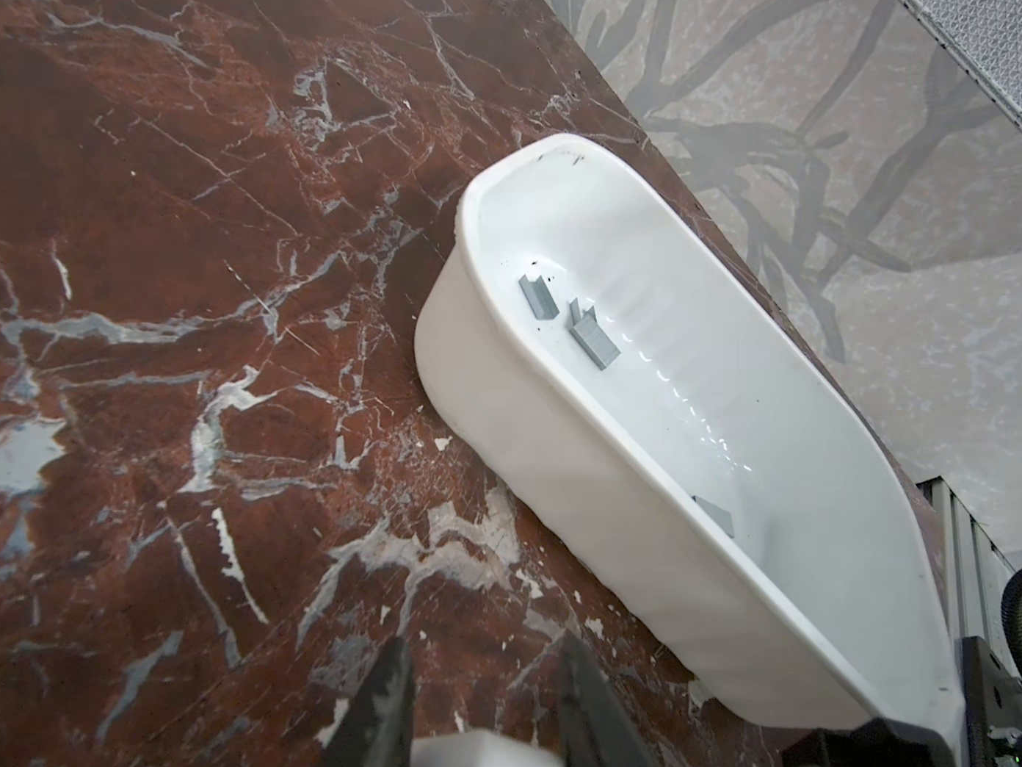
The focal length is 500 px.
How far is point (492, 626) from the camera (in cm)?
16.5
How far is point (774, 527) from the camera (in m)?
0.28
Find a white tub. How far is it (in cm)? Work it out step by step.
Pixel: (799, 614)
Edges: (458, 208), (952, 741)
Size in the image = √((952 - 458)² + (741 - 208)²) = 727 px
Actual size ≈ 23.2 cm
Distance = focal length · actual size / size in the image = 500 · 23.2 / 727 = 16.0 cm
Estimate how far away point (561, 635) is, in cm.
17.8
